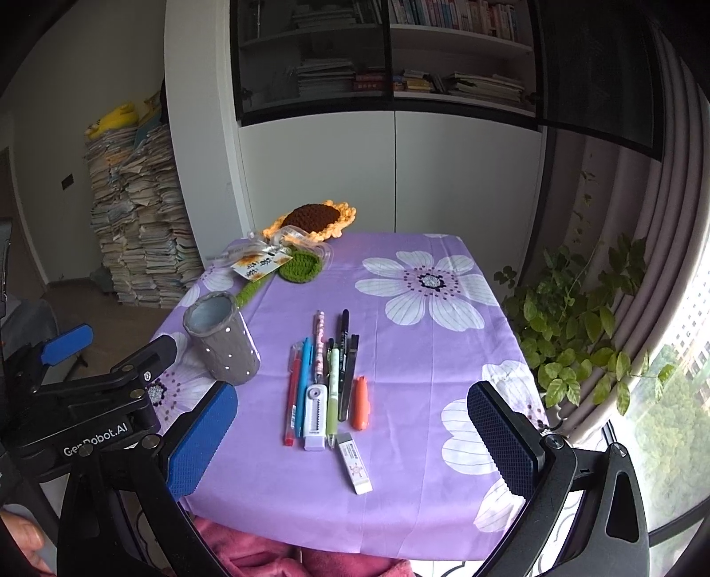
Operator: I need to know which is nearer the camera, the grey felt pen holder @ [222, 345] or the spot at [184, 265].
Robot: the grey felt pen holder @ [222, 345]
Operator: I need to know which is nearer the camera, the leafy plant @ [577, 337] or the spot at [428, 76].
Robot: the leafy plant @ [577, 337]
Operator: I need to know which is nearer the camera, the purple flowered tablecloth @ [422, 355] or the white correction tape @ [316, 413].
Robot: the white correction tape
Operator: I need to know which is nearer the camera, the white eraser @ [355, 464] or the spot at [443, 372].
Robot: the white eraser @ [355, 464]
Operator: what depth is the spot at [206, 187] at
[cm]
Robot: Roughly 80.4 centimetres.
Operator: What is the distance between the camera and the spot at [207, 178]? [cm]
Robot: 78.0 centimetres.
